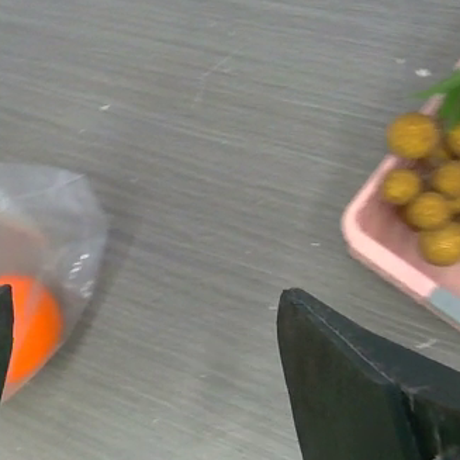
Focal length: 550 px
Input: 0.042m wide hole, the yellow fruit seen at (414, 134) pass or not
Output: Yes
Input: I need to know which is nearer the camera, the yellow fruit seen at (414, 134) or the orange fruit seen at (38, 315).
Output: The yellow fruit
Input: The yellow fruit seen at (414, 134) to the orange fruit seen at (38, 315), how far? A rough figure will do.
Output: Approximately 0.26m
